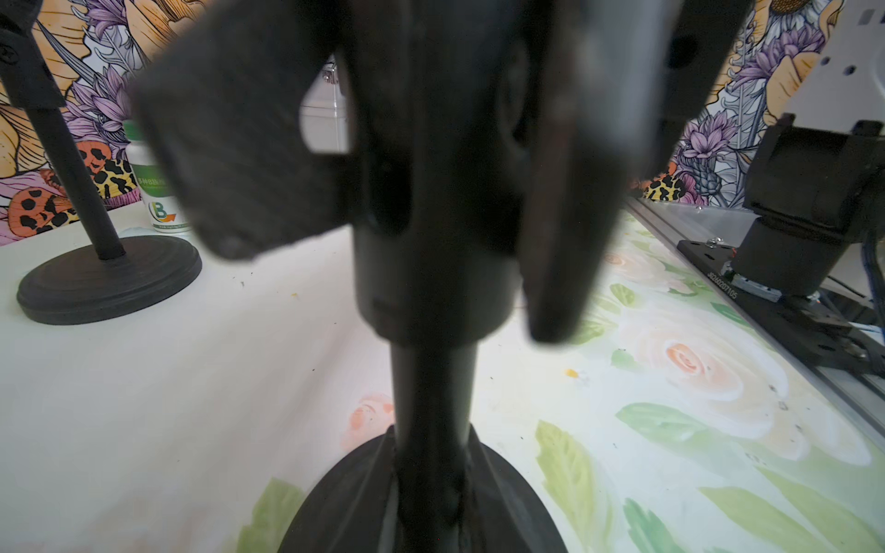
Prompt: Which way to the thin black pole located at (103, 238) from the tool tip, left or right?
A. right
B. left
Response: B

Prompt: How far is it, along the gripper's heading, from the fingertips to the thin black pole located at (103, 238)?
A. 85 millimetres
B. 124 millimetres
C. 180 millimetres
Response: C

